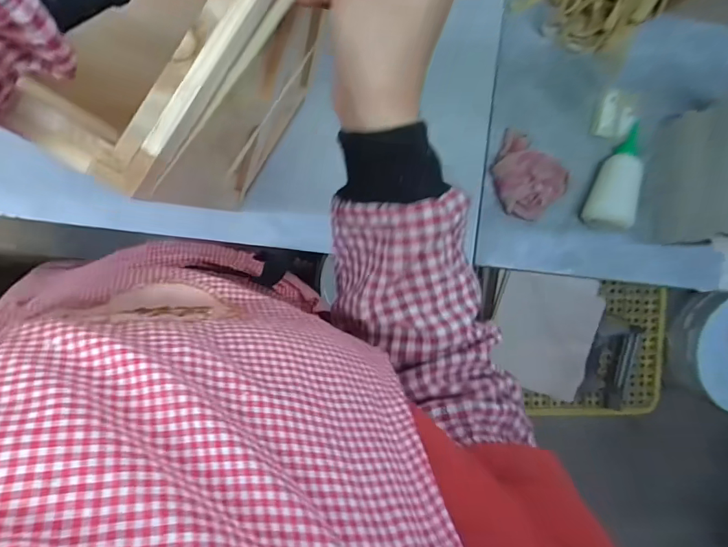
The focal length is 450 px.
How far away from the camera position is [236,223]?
59.2 centimetres

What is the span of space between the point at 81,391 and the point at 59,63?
0.130m

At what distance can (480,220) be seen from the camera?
0.641m

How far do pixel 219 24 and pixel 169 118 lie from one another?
2.11 inches

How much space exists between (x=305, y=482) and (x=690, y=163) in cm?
70.8

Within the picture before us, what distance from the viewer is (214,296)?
0.878 feet

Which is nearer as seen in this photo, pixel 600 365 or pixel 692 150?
pixel 692 150

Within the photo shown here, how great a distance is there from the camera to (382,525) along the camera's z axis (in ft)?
0.505

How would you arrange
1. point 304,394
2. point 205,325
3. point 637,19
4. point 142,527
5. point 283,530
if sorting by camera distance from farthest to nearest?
point 637,19
point 205,325
point 304,394
point 283,530
point 142,527

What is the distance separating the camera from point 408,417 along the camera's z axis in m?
0.202

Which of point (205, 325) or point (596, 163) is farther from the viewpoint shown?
point (596, 163)

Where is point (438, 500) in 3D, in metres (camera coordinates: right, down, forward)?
(0.028, 0.086, 0.169)

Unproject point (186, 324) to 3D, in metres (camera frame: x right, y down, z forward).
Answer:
(-0.080, 0.023, 0.201)

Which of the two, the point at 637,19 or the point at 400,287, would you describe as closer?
the point at 400,287

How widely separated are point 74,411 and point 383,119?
19.4 centimetres

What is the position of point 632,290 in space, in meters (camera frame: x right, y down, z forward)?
(0.700, 0.043, 1.165)

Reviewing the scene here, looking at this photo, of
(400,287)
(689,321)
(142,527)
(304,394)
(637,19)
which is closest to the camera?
(142,527)

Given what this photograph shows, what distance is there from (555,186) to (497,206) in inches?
3.51

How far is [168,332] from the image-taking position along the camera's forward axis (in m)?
0.186

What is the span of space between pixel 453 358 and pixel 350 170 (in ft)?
0.448

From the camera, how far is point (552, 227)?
2.175 ft

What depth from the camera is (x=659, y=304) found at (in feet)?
3.796

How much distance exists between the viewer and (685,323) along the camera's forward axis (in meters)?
1.084
